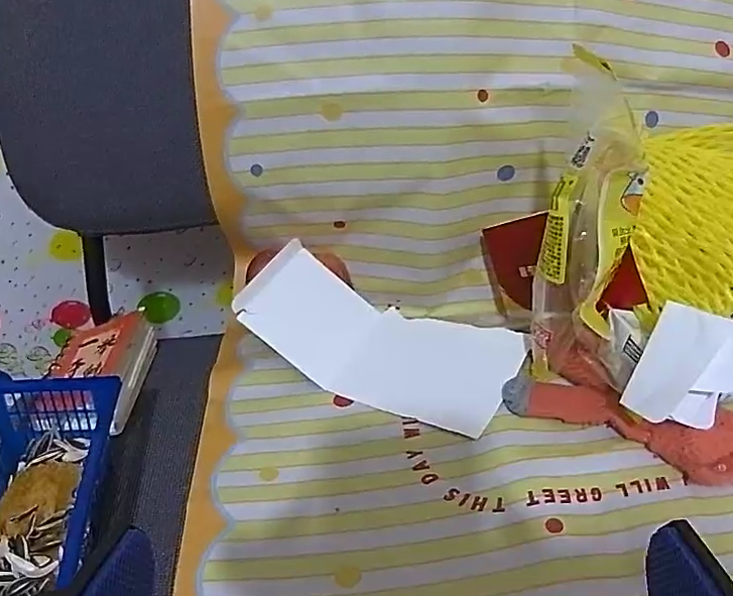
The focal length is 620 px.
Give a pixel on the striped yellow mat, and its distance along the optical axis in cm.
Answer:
(494,579), 28.5 cm

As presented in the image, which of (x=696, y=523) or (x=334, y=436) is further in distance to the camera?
(x=334, y=436)

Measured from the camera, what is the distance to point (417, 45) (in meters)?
0.421

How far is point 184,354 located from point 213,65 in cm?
22.4

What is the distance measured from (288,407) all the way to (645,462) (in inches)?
9.17

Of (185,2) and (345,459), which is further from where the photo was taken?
(185,2)

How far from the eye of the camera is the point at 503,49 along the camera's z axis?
425 millimetres

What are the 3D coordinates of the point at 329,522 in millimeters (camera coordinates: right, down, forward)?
(-22, 124, 330)

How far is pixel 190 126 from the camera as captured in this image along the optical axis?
17.50 inches

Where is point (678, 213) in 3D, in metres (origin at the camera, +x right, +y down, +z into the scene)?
(0.194, -0.057, 0.354)

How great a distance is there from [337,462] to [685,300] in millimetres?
238

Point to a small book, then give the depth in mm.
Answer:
(106,352), 433 mm

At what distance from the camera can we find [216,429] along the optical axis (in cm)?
40.3

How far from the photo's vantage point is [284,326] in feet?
1.439

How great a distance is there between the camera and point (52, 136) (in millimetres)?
440

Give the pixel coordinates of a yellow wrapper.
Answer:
[585,216]

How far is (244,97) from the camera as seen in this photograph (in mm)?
436

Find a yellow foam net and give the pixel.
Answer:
(716,216)

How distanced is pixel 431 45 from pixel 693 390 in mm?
290

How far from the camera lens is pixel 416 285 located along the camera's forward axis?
0.521 meters

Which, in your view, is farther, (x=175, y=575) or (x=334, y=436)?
(x=334, y=436)

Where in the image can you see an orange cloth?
(706, 443)
